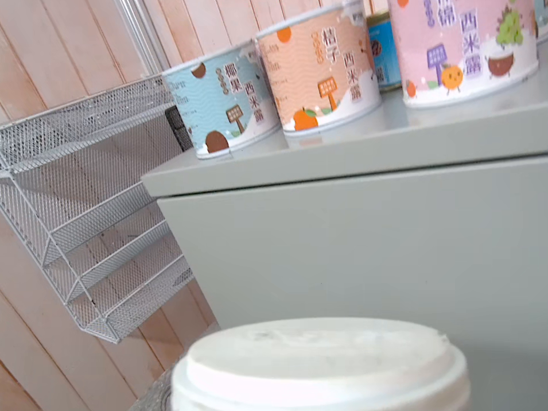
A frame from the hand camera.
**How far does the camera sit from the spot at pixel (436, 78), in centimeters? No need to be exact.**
20 centimeters from the camera.

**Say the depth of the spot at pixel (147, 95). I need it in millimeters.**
I'd estimate 692 millimeters.

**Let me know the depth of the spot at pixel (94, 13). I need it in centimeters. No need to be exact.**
72 centimeters or so.

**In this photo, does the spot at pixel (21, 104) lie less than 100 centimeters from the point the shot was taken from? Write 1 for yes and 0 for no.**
1

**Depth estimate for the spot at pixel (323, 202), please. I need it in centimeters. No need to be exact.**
Its depth is about 25 centimeters.

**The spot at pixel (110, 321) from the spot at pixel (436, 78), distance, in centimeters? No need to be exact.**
approx 55 centimeters

